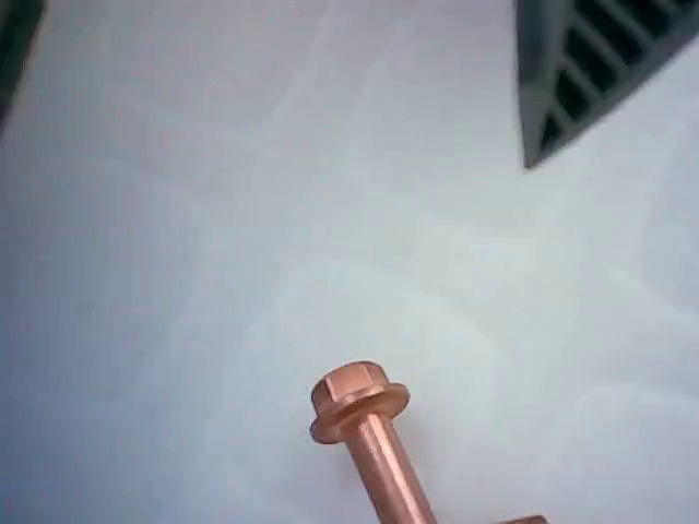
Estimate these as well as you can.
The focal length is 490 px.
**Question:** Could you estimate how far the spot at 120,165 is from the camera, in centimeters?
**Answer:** 22.2 cm

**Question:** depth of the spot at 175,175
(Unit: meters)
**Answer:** 0.224 m

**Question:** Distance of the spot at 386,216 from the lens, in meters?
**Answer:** 0.232 m

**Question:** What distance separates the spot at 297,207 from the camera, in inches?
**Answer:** 9.0 in

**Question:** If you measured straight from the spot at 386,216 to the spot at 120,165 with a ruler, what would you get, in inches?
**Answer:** 4.8 in

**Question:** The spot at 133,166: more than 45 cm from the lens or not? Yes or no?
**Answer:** no

